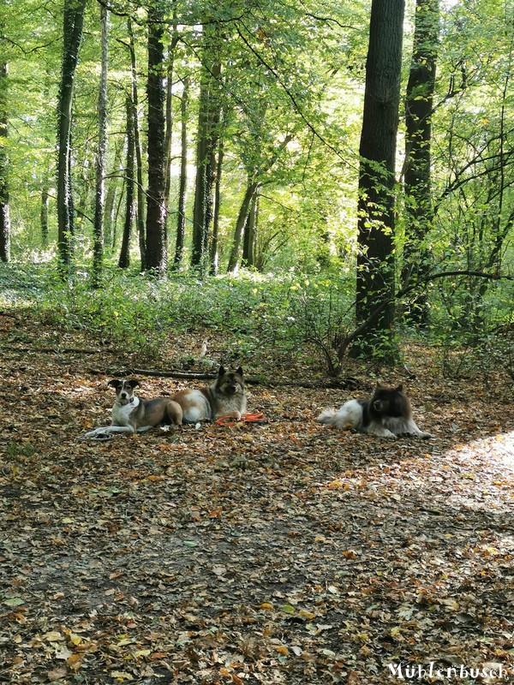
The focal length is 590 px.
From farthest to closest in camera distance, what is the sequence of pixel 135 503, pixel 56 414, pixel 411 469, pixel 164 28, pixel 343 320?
1. pixel 343 320
2. pixel 164 28
3. pixel 56 414
4. pixel 411 469
5. pixel 135 503

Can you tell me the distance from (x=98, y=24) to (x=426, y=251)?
15132mm

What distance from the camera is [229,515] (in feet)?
19.9

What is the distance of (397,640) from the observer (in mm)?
4004

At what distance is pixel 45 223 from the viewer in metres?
35.8

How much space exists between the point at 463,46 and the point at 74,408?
43.1ft

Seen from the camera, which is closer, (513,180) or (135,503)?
(135,503)

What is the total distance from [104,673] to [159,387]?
7.33 meters

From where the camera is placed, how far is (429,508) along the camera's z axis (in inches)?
251

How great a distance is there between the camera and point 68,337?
13.6 metres

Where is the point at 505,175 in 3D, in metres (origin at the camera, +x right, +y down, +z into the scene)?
(6.30, -4.24, 15.06)

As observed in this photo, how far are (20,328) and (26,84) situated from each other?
1384cm

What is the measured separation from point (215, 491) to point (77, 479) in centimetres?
161

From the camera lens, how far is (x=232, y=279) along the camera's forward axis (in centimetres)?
2131

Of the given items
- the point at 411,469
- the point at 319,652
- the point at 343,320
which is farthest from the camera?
the point at 343,320

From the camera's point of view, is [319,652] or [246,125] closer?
[319,652]

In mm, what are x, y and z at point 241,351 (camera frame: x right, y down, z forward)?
(-342, 194, 12820)

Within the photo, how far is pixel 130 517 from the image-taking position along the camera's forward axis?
596 centimetres

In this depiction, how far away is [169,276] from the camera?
19.5m

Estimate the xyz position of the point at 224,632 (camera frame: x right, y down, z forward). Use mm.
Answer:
(-222, 2000, 4102)

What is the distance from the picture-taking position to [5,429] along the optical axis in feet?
26.8

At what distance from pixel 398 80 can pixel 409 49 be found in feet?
26.5

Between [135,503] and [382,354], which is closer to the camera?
[135,503]
